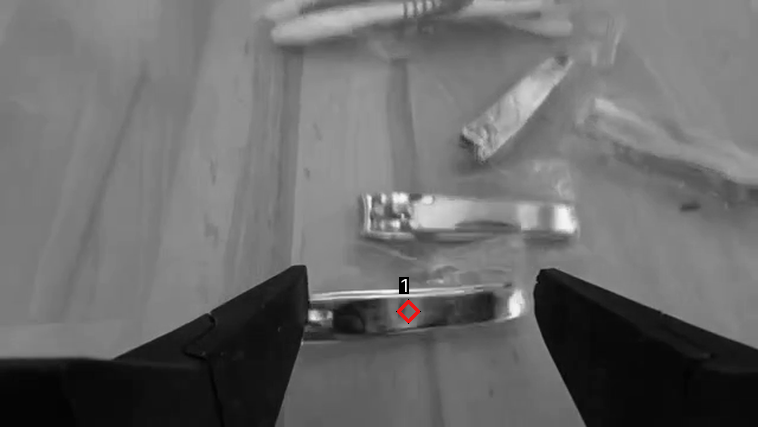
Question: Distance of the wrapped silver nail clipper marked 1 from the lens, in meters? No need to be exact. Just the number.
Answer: 0.11

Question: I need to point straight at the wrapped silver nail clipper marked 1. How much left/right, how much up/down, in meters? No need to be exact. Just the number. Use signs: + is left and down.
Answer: +0.00, +0.01

